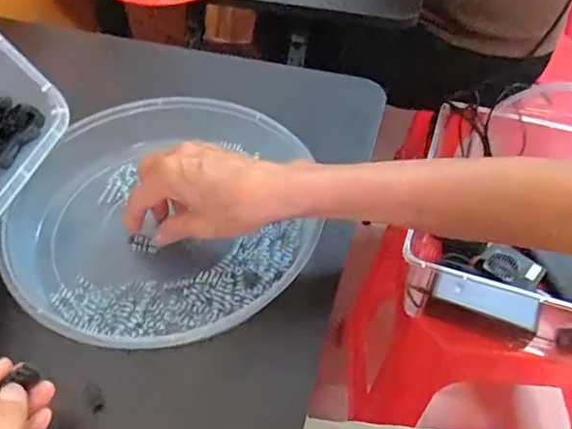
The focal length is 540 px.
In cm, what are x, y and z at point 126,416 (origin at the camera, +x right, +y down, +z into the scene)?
(-11.9, 15.0, 40.2)

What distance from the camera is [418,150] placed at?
1.507m

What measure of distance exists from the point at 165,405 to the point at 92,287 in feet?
0.350

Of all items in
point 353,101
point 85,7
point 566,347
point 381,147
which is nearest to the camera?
point 353,101

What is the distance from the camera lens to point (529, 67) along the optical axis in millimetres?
914

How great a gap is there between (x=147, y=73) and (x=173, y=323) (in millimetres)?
338

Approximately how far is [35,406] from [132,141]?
24.8 centimetres

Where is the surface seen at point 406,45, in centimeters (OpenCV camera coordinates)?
(20.4, -28.4, 91.9)

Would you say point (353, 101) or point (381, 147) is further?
point (381, 147)

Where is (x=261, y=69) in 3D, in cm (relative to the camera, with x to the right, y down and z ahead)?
(-2.6, -15.8, 59.6)

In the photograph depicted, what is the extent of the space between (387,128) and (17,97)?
121.2cm

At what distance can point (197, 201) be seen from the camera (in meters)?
0.365

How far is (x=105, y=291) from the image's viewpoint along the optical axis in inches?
15.47

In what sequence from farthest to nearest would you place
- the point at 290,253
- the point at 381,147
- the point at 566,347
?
the point at 381,147 > the point at 566,347 > the point at 290,253

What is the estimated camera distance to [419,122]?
1.467 meters

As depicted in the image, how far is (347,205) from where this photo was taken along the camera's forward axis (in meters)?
0.360

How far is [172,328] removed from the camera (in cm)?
37.3

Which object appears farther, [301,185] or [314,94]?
[314,94]

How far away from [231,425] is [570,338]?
0.460 metres

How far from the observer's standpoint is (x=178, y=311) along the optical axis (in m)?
0.382

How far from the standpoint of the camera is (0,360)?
30.1 centimetres

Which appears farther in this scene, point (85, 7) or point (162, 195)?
point (85, 7)

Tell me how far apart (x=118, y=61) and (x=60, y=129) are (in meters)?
0.212
